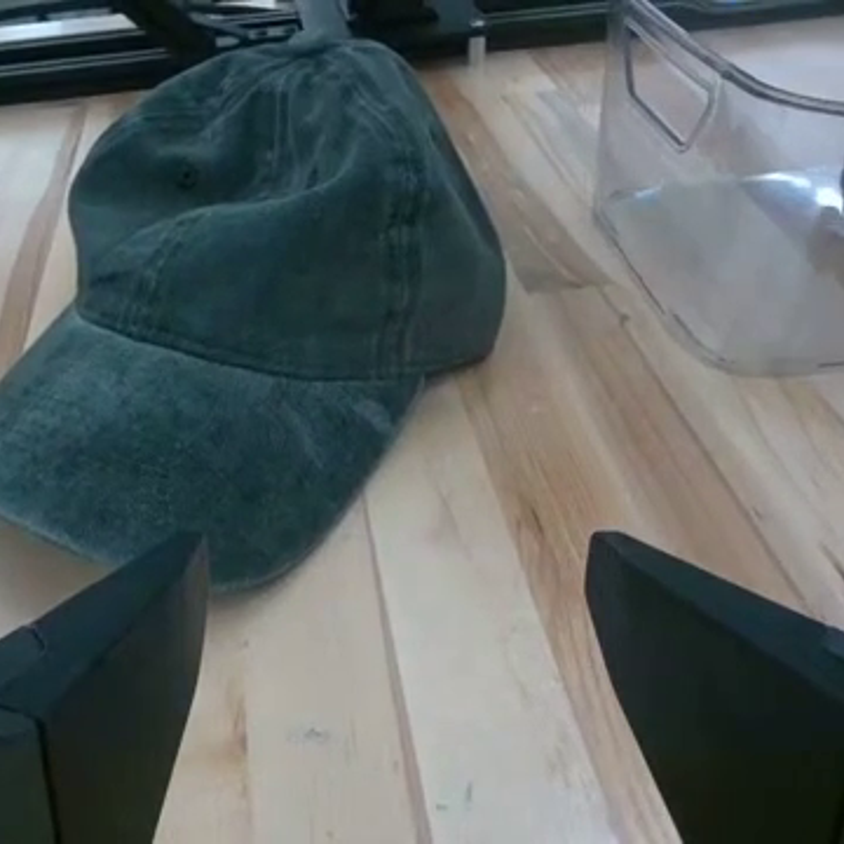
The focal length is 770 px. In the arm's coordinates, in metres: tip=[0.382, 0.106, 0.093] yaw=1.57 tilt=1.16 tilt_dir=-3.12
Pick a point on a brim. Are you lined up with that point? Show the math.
Brim: pixel (127, 444)
Spot straight below the gripper: (388, 825)
Gap right in the picture ≈ -0.073 m
Gap up in the picture ≈ 0.096 m
Picture right, in the arm's axes = (cos(yaw), sin(yaw)) = (cos(1.57), sin(1.57)) = (0.001, 1.000)
Picture up, in the arm's axes = (-sin(yaw), cos(yaw)) = (-1.000, 0.001)
Move = gap right × picture right + gap up × picture up = -0.073 × (0.001, 1.000) + 0.096 × (-1.000, 0.001) = (-0.096, -0.073) m
Target = tip + move = (0.382, 0.106) + (-0.096, -0.073) = (0.286, 0.033) m
Distance to move = √((-0.096)² + (-0.073)²) = 0.121 m
Lined up (within 0.02 m)? 0.121 ≥ 0.02, so no
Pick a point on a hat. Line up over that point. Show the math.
Hat: pixel (294, 266)
Spot straight below the gripper: (388, 825)
Gap right in the picture ≈ -0.023 m
Gap up in the picture ≈ 0.151 m
Picture right, in the arm's axes = (cos(yaw), sin(yaw)) = (cos(1.57), sin(1.57)) = (0.001, 1.000)
Picture up, in the arm's axes = (-sin(yaw), cos(yaw)) = (-1.000, 0.001)
Move = gap right × picture right + gap up × picture up = -0.023 × (0.001, 1.000) + 0.151 × (-1.000, 0.001) = (-0.151, -0.023) m
Target = tip + move = (0.382, 0.106) + (-0.151, -0.023) = (0.231, 0.083) m
Distance to move = √((-0.151)² + (-0.023)²) = 0.153 m
Lined up to begin with (within 0.02 m)? 0.153 ≥ 0.02, so no
